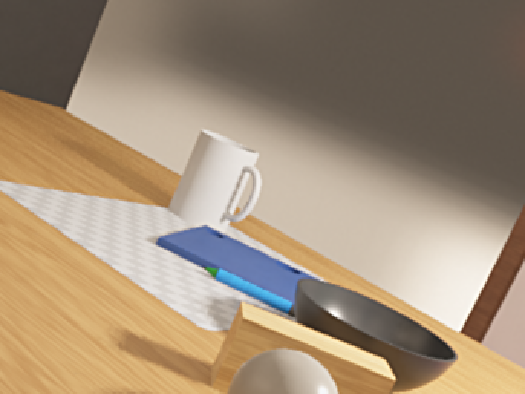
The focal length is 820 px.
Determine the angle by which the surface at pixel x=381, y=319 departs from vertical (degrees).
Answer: 19°.
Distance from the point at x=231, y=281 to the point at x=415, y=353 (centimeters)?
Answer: 23.4 cm.
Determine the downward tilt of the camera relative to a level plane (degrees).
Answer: 7°.
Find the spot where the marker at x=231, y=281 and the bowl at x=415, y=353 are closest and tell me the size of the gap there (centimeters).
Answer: 4.7 cm.
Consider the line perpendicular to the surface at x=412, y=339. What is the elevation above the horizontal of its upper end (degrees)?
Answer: 21°.
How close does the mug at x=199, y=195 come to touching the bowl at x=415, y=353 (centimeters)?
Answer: 28.8 cm.
